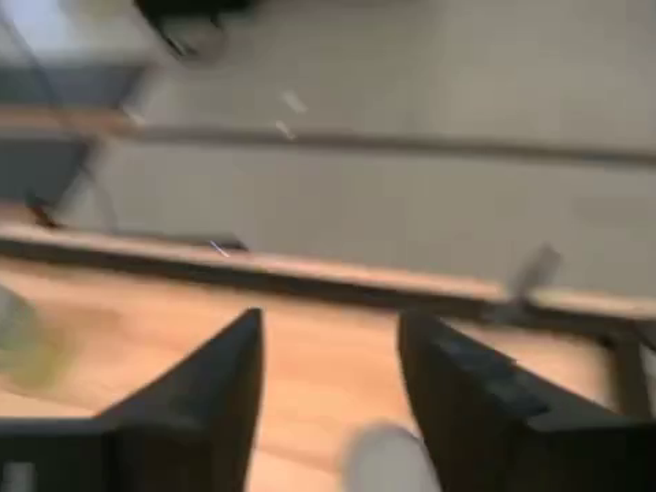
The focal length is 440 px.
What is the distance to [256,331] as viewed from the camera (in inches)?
3.54

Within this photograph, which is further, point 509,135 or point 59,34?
point 59,34

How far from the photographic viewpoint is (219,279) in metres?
0.421

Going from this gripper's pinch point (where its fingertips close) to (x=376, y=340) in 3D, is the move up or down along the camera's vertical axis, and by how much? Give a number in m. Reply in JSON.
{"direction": "down", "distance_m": 0.063}

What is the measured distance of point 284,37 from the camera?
2.167 m

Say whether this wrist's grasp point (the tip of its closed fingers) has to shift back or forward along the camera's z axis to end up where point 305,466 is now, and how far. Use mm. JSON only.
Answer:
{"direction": "forward", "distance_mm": 226}

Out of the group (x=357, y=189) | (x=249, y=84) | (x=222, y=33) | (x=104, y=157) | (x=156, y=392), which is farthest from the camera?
(x=222, y=33)

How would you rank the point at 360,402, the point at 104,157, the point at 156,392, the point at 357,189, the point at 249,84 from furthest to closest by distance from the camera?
the point at 249,84 → the point at 104,157 → the point at 357,189 → the point at 360,402 → the point at 156,392

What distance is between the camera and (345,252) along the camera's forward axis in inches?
57.44

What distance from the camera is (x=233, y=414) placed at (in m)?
0.071

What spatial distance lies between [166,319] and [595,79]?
203.9cm

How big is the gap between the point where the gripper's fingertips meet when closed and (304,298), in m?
0.307

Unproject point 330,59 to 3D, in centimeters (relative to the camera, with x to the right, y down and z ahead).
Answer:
(0.6, -85.3, 204.1)

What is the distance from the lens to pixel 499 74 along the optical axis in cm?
191.7

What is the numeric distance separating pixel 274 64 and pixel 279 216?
0.889 metres

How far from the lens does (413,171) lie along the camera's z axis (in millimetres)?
1631

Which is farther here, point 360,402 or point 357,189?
point 357,189

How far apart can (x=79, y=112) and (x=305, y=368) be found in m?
2.064

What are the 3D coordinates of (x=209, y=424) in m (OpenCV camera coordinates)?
(-0.016, 0.024, 0.060)

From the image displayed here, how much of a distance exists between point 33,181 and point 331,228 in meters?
1.258

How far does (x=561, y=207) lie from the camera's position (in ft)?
4.965

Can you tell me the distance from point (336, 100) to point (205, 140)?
1.881 ft

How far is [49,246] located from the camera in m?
0.449

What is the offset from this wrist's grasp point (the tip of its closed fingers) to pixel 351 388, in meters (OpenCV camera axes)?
(0.017, 0.098, 0.256)

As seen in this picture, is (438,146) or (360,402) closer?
(360,402)

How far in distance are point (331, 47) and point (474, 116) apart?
767mm

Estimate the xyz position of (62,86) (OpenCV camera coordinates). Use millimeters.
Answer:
(-1308, -785, 2084)
